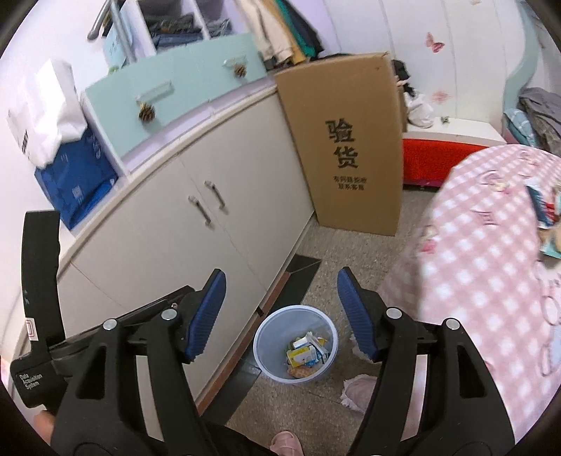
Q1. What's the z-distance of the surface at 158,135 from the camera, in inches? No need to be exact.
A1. 21 in.

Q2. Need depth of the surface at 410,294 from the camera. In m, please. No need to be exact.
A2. 0.17 m.

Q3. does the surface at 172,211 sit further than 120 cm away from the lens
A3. No.

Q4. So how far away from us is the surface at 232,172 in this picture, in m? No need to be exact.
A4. 0.66 m.

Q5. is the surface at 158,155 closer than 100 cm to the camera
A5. Yes.

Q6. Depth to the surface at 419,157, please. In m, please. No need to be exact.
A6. 0.97 m.

